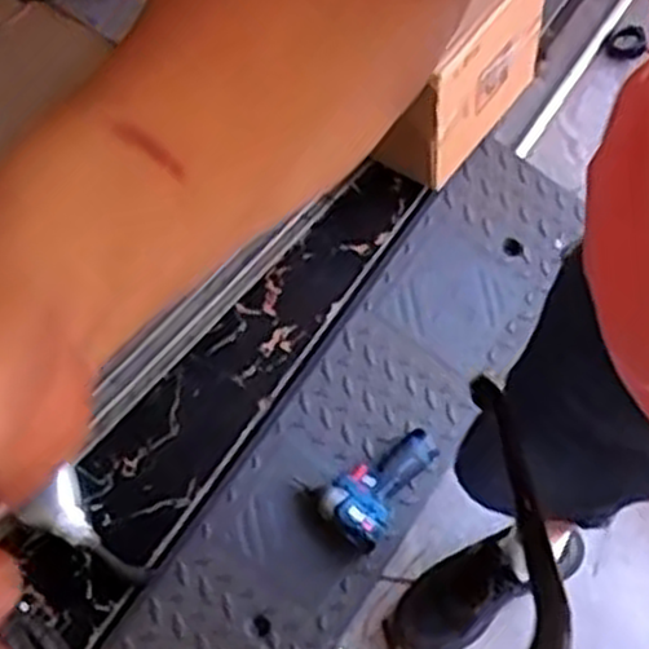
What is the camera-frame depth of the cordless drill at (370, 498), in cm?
136.7
